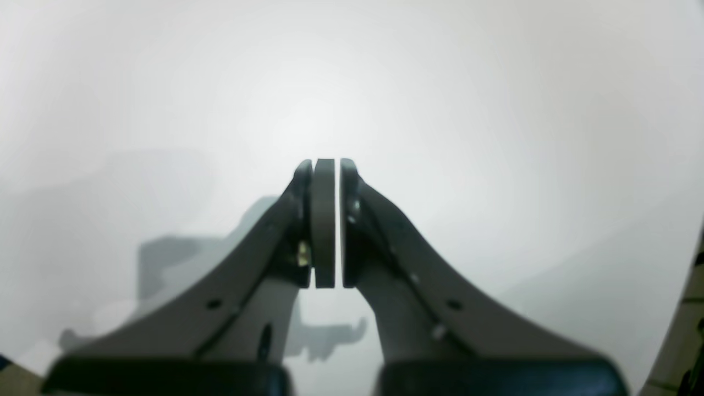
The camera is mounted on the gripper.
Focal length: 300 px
Camera-to-point (x=528, y=312) range? Answer in cm.
Answer:
24.6 cm
How far from point (x=160, y=82) is point (x=122, y=171)? Answer in cm.
Answer:
4.8 cm
Could you estimate how far point (x=160, y=82) is from the camera? Answer in cm.
Answer:
15.0 cm
